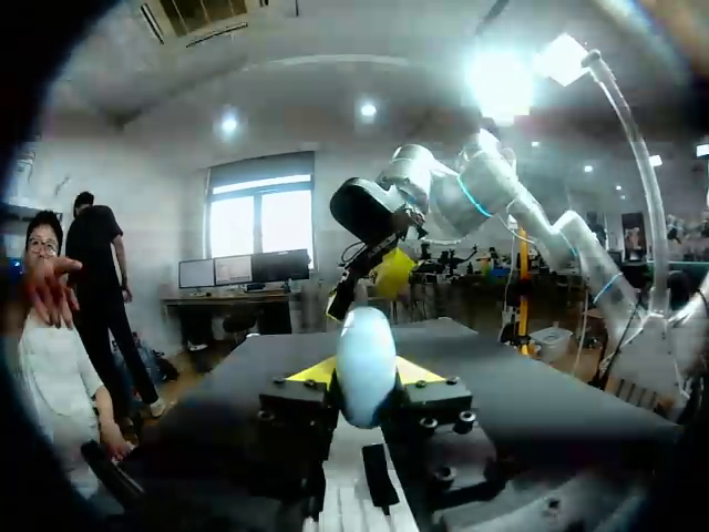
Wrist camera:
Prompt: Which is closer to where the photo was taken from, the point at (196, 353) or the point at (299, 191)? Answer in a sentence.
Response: The point at (196, 353) is closer to the camera.

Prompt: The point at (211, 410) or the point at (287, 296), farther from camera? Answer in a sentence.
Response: The point at (287, 296) is farther.

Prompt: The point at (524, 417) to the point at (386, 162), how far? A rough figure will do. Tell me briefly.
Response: approx 10 feet

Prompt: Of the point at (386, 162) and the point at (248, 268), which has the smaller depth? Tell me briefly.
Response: The point at (248, 268).

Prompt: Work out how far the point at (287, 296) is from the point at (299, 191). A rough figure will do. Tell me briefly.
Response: Best guess: 5 feet.

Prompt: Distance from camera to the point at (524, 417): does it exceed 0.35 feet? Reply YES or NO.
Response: YES

